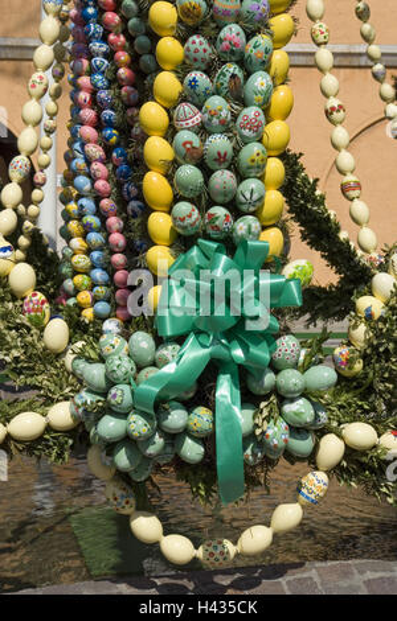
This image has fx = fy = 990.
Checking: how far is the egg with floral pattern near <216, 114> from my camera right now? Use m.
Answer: 1.432m.
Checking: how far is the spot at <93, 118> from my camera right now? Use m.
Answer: 1.861m.
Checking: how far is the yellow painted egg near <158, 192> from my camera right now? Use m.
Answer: 1.476m.
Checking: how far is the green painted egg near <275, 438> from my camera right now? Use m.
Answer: 1.430m.
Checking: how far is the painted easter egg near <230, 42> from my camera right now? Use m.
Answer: 1.438m.
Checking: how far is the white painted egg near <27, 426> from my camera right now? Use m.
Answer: 1.494m.
